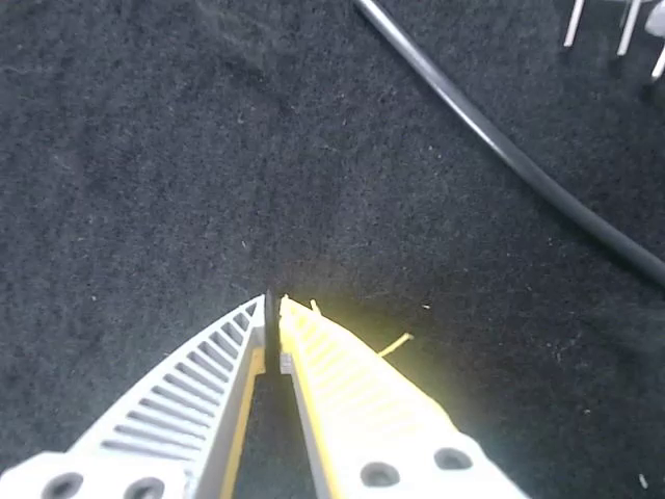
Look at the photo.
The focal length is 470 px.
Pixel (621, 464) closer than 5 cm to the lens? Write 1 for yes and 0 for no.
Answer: 0
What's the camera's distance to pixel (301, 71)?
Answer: 12.2 cm.
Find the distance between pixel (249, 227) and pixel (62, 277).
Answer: 5.2 cm.
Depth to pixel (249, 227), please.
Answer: 12.2 cm.
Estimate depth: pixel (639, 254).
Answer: 11.4 cm.
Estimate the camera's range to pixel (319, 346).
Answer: 10.0 cm.
